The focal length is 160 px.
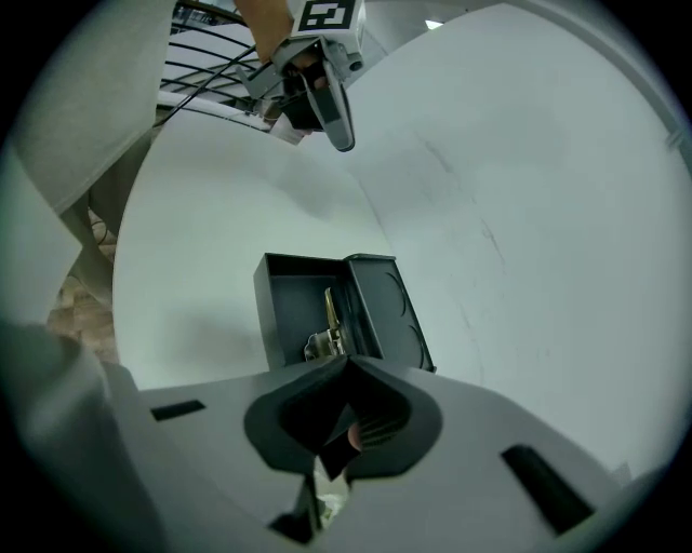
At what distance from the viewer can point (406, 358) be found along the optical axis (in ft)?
0.804

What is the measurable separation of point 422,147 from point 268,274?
0.614m

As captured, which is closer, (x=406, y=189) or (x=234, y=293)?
(x=234, y=293)

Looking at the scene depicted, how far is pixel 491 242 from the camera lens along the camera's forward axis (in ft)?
1.177

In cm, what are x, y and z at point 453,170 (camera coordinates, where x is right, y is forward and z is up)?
(31.9, 39.3, 32.2)

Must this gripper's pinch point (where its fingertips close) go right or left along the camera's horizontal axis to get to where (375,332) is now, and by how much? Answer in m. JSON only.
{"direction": "right", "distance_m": 0.044}

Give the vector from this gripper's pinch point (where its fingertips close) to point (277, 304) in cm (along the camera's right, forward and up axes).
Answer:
(-8.5, 9.3, 1.7)

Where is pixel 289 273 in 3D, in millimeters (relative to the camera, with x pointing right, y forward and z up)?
(-83, 220, 3)

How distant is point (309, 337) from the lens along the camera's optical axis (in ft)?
0.686

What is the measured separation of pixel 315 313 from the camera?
9.10 inches

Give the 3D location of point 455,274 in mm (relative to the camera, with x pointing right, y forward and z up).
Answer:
(316, 431, 3)

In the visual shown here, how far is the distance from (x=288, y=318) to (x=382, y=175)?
1.921 ft

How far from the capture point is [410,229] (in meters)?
0.507

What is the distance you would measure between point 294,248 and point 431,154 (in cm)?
52.6

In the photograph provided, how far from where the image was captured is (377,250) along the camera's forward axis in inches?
19.09

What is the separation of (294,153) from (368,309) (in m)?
0.445

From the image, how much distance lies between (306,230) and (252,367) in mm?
242

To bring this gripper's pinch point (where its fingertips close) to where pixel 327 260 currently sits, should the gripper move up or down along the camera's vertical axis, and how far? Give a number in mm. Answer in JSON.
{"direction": "up", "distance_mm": 73}

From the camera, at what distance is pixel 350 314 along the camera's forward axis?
0.772 feet

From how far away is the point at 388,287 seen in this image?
28.9 cm

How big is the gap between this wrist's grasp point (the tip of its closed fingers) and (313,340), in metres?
0.114

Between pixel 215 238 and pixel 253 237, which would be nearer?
pixel 215 238

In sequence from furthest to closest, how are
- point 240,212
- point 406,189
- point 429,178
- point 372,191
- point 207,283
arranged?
1. point 372,191
2. point 406,189
3. point 429,178
4. point 240,212
5. point 207,283

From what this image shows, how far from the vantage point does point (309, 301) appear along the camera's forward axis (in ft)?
0.763

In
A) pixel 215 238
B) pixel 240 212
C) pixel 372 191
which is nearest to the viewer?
pixel 215 238

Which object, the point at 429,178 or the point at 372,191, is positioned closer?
the point at 429,178

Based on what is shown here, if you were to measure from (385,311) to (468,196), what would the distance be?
1.399 feet
